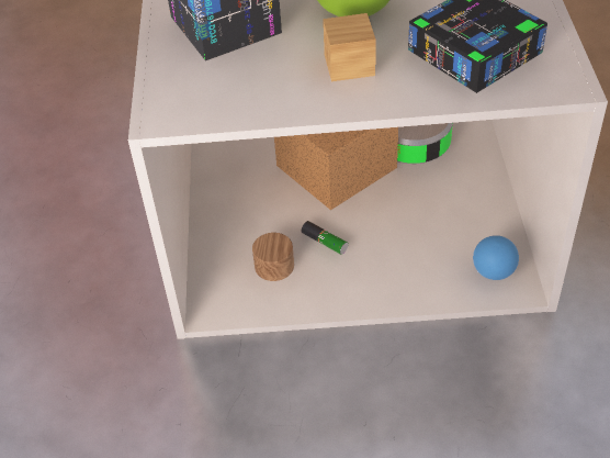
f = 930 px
1. How far does the battery near column 325, row 237 sit from the cylinder near column 273, row 256? Reply in plain English.
About 6.4 cm apart.
2. Say how far the ball near column 496, row 257 is from point column 243, row 29. Reply in plain English.
Somewhere around 32.1 cm.
3. which is deeper the block near column 349, row 47 or point column 482, row 205
Reply in plain English.
That would be point column 482, row 205.
